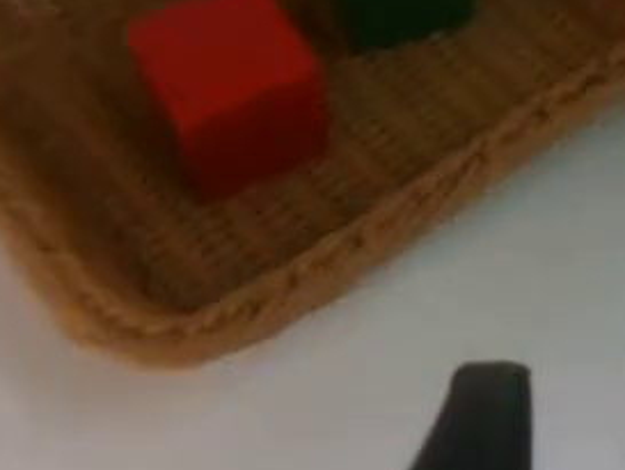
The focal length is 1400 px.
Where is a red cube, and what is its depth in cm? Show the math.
Location: (236, 81)
Edges: (167, 116), (310, 49)
Span in the image = sqrt((310 - 167)**2 + (116 - 49)**2) = 158 px
Physical span ~ 5.1 cm
Depth = focal length * physical span / span in the image = 1400 * 5.1 / 158 = 45.2 cm
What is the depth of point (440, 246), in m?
0.500
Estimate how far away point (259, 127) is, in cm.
46.9
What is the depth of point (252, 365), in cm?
47.0
